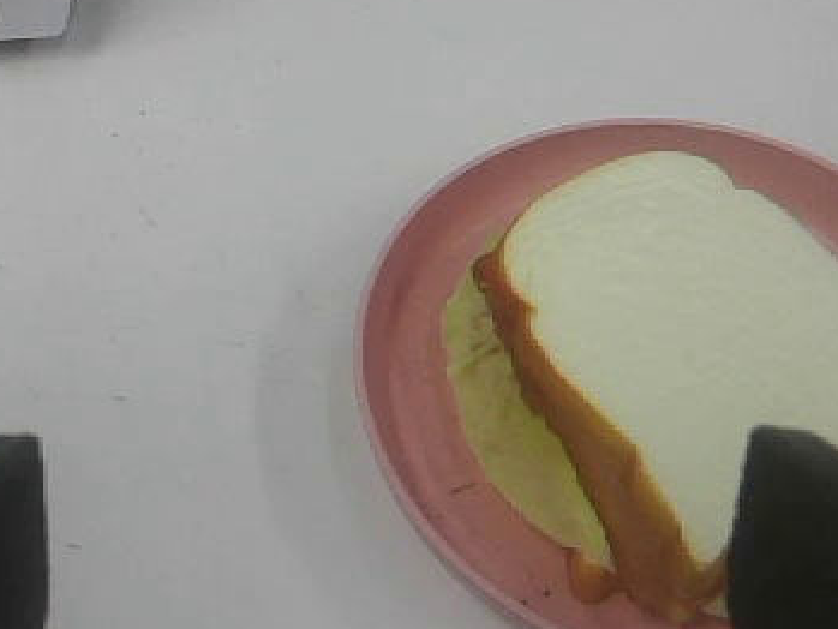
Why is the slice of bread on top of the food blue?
The slice of bread on top isn't blue; it is white.
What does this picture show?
A sandwich-like stack of bread with brown and yellowish-green layers sits on a pink plate on a white surface, with dark gripper fingers at the lower edges.
Is the fingertip distance to the sandwich at (714, 361) shorter than 100 mm?
no
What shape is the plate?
The plate is round.
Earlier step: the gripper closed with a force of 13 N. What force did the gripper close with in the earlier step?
The gripper closed with a force of 13 N.
How far should the hand move laterally to line up with the round pink plate at (426, 279)? Report lengths in mm.
right: 19
